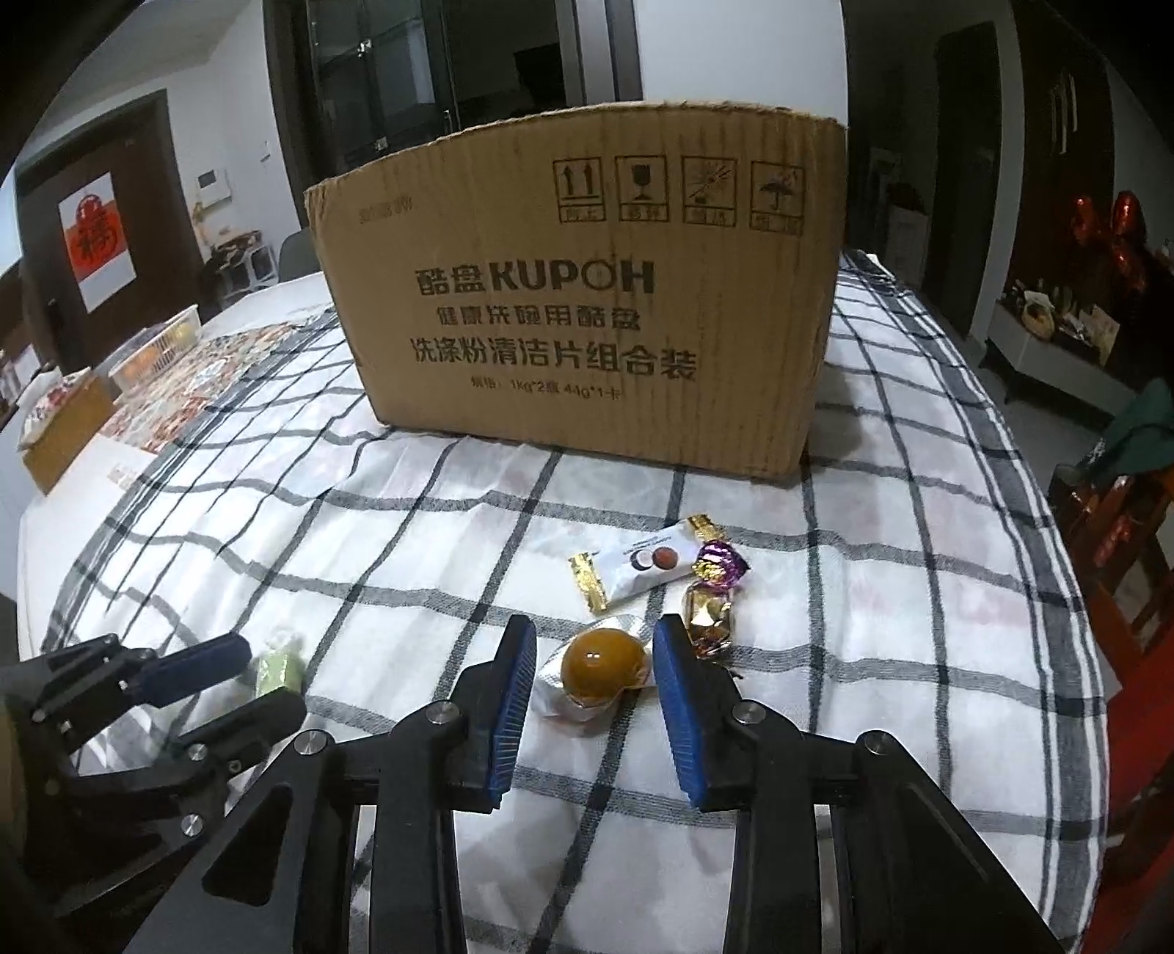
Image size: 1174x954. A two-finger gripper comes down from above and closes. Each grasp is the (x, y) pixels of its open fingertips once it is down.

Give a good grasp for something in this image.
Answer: [[560, 577], [772, 598]]

